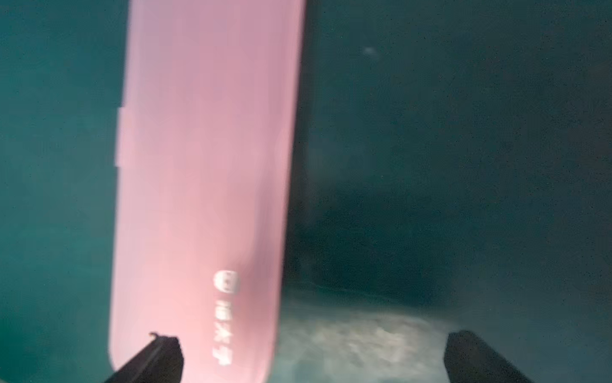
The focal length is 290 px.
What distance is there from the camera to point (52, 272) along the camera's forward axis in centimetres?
15.1

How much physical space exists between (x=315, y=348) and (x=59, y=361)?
13.7 cm

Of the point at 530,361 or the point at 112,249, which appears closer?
the point at 530,361

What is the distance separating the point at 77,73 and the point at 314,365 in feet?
0.596

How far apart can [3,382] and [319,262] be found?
18.5 cm

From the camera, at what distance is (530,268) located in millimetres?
127

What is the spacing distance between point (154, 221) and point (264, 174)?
5.9 centimetres

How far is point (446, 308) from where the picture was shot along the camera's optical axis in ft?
0.428

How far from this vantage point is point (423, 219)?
0.433ft

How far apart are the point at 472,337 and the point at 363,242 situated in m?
0.058

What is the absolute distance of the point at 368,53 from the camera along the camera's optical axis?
0.135m

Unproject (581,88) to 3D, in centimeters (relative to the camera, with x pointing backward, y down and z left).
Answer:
(-12.6, -4.2, -12.1)

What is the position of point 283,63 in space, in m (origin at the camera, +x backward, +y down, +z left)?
(-0.138, -0.056, 0.011)

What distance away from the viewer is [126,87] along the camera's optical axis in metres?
0.146

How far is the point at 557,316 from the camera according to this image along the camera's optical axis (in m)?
0.126

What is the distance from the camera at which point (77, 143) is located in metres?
0.149

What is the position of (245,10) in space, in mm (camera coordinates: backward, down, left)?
(-140, -81, 29)

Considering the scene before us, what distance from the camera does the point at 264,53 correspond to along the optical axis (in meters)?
0.139

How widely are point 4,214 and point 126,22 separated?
0.116 meters
